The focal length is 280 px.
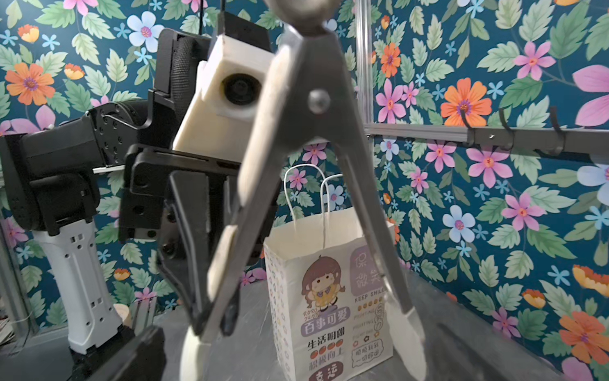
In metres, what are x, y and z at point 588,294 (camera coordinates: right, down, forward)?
(0.478, 0.164, 0.501)

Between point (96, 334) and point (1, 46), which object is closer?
point (96, 334)

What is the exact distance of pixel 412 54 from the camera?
0.730m

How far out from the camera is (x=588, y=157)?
1.540 ft

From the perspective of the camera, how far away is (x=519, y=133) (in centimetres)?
51.8

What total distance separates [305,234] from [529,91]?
47.3 centimetres

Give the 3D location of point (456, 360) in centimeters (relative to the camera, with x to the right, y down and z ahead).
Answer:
(4.4, 4.6, 8.5)

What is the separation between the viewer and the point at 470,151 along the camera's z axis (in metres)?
0.648

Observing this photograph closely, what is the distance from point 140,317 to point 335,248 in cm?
60.3

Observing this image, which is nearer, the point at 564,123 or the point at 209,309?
the point at 209,309

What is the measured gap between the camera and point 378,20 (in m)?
0.821

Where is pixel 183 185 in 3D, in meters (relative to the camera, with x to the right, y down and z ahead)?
(-0.070, -0.003, 0.153)

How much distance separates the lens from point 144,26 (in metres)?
0.642

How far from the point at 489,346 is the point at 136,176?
72.0cm

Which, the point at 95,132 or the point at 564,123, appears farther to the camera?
the point at 564,123

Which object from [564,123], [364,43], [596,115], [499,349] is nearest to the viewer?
[596,115]

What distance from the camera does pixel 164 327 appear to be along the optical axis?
685 mm

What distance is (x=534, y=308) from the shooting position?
1.909ft

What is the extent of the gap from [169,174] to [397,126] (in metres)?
0.750

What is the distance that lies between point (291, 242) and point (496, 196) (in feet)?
1.463

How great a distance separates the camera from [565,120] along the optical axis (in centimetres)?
48.4

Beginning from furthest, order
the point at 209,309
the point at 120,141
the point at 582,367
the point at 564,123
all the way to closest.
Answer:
1. the point at 582,367
2. the point at 564,123
3. the point at 120,141
4. the point at 209,309

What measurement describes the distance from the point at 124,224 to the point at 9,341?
826mm
